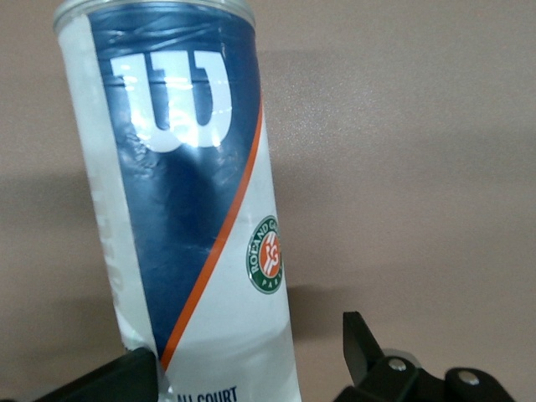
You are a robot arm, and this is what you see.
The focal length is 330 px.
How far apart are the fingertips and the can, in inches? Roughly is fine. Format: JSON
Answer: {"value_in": 3}
